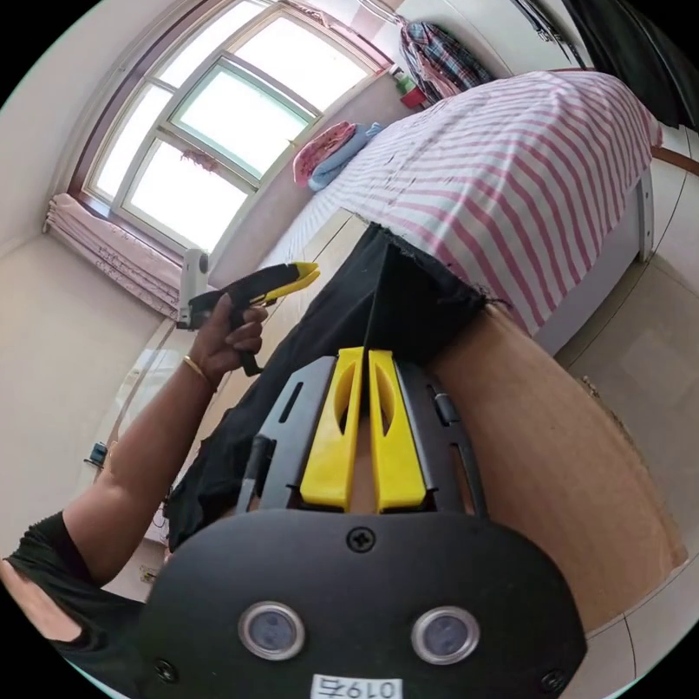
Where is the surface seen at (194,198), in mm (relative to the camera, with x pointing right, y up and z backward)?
(-2051, 1977, -2462)

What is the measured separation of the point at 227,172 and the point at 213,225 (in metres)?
0.734

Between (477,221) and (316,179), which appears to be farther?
(316,179)

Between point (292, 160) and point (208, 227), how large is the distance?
1419mm

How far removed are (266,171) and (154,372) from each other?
2630 mm

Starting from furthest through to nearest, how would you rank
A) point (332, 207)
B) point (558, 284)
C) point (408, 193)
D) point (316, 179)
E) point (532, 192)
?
point (316, 179) > point (332, 207) > point (408, 193) > point (558, 284) > point (532, 192)

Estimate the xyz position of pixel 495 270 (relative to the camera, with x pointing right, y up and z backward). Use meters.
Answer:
(0.262, 0.144, -0.377)

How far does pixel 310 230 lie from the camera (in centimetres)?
134.9

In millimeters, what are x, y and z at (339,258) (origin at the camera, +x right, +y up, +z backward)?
(-28, 250, -638)

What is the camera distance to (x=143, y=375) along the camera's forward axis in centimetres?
196.3

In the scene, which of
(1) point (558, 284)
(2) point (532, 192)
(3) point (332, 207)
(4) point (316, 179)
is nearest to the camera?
(2) point (532, 192)

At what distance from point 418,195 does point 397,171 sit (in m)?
0.331

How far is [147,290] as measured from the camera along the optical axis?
94.66 inches

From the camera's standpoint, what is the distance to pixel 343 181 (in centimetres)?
146.0

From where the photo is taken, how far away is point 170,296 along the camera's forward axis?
2.601 meters

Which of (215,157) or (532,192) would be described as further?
(215,157)

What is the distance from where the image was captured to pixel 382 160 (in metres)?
0.979

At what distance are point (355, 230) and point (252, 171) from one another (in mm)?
2921

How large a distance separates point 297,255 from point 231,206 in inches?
91.21

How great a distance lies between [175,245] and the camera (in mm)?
2617

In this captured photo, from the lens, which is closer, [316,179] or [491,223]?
[491,223]

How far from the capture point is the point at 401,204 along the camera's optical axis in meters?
0.538

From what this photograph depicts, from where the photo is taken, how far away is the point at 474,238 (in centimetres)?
35.0
